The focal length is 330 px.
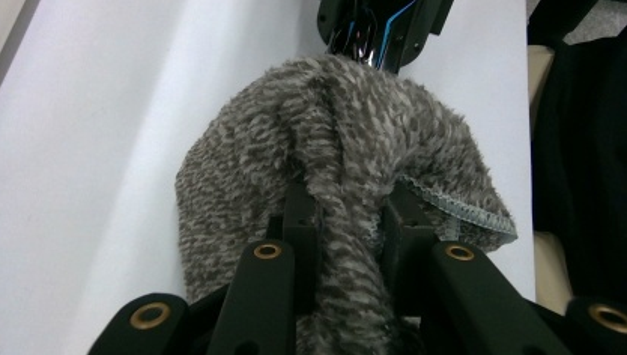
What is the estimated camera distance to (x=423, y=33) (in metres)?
0.14

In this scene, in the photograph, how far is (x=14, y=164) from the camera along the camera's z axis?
176mm

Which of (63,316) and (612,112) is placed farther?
(612,112)

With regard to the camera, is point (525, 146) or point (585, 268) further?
point (585, 268)

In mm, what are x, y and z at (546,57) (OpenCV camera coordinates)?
(228, -117, 316)

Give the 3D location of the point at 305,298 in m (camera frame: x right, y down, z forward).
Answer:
(-0.002, 0.029, 0.077)

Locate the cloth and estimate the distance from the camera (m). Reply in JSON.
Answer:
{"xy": [334, 169], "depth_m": 0.085}

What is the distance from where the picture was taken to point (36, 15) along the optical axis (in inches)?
7.86

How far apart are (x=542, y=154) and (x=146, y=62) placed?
0.31 metres

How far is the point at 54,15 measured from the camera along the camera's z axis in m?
0.20

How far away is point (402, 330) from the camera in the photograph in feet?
0.25

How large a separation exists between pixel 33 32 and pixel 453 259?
0.848ft

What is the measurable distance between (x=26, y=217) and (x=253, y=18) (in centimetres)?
16.8

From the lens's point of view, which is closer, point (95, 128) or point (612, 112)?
point (95, 128)

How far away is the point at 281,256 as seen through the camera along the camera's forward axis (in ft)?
0.23

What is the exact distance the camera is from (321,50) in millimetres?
200

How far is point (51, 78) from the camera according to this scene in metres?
0.19

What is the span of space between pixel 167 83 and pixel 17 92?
85 millimetres
